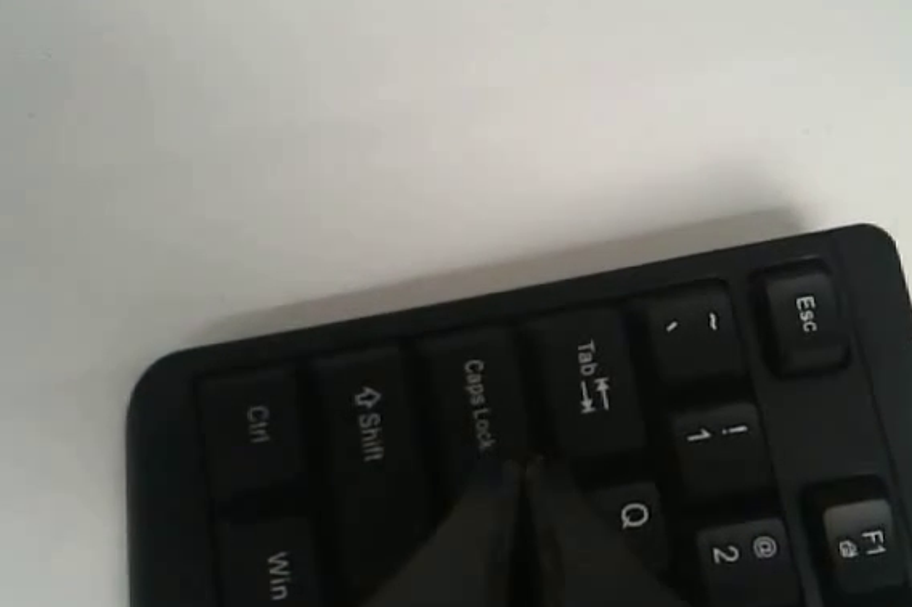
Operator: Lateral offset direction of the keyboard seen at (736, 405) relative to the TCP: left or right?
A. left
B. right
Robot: B
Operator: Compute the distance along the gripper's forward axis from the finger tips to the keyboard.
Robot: 1.8 centimeters
